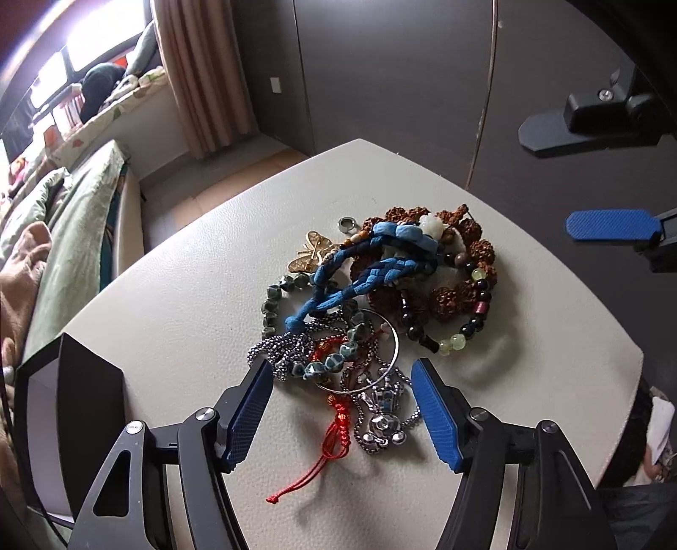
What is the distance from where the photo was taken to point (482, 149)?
1.451 ft

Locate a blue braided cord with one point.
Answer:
(364, 275)

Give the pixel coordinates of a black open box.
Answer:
[89,415]

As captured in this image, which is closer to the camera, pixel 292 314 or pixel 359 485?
pixel 359 485

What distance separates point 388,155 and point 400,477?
26.3cm

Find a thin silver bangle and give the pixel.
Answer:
(392,334)

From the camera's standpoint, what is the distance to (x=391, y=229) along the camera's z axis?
12.9 centimetres

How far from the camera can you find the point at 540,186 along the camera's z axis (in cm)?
37.2

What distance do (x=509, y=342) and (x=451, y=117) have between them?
556mm

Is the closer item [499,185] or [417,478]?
[417,478]

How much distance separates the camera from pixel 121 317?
15.7cm

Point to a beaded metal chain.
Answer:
(275, 351)

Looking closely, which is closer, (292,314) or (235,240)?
(292,314)

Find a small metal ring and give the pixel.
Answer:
(348, 224)

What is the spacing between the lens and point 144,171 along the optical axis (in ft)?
3.608

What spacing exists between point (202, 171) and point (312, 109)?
2.450 ft

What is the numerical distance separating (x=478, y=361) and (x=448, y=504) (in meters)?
0.076

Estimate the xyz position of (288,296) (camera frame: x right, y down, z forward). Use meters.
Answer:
(-0.031, 0.001, 0.154)

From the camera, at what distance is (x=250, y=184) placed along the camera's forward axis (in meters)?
1.025

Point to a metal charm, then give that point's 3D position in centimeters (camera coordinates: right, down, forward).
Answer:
[381, 413], at (1.9, 5.4, 10.9)

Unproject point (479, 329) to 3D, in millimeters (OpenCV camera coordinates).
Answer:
(68, 17, 115)

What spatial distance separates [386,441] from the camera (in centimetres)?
10.1

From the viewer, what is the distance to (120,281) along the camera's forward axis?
0.180 meters
